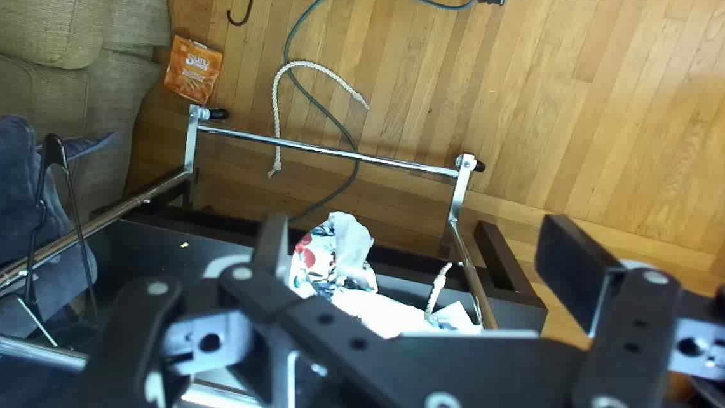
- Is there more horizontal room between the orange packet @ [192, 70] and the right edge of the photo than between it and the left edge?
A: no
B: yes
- B
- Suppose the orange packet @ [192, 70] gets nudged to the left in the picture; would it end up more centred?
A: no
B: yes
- A
